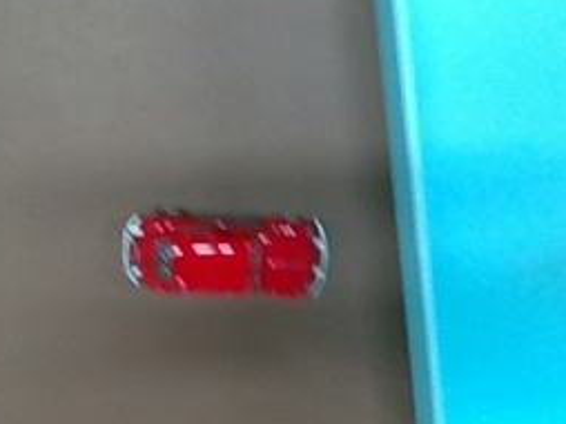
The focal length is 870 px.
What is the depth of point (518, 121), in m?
0.501
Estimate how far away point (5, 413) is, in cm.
52.9
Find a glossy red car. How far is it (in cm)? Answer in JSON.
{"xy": [177, 248], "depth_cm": 47.5}
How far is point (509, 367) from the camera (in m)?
0.526
